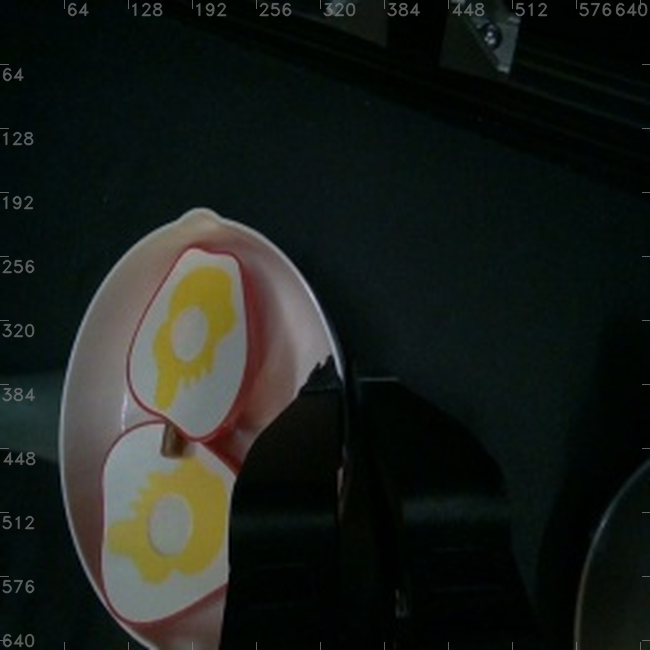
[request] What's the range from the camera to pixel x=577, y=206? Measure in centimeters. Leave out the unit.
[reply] 16.0
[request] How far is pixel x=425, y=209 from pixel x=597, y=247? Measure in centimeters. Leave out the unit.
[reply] 6.8
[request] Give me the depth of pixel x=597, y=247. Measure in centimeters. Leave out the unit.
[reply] 15.7
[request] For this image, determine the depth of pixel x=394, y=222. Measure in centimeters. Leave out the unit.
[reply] 17.1
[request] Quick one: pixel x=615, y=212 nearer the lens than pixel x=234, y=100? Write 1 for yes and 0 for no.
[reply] 1
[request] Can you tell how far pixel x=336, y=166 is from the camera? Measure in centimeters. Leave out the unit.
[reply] 17.8
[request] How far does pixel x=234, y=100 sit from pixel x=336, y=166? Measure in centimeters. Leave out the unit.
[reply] 5.7
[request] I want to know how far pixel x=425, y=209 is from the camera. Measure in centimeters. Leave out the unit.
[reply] 17.0
